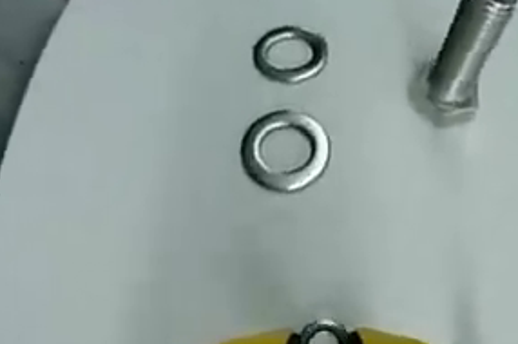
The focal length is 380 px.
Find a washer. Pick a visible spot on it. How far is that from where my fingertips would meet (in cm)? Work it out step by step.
Where the fingertips would meet: at (345, 319), depth ~ 12.8 cm
Washer: at (278, 181), depth ~ 14.9 cm
Ahead = object depth - fingertip depth = 14.9 - 12.8 = 2.1 cm
Right of the fingertips ~ -2.5 cm
Down from the fingertips ~ -4.8 cm
Straight-line distance = sqrt(ahead**2 + right**2 + down**2) = sqrt(2.1**2 + (-2.5)**2 + (-4.8)**2) = 5.8 cm
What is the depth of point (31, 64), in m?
0.19
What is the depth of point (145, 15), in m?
0.19
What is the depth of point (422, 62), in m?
0.18
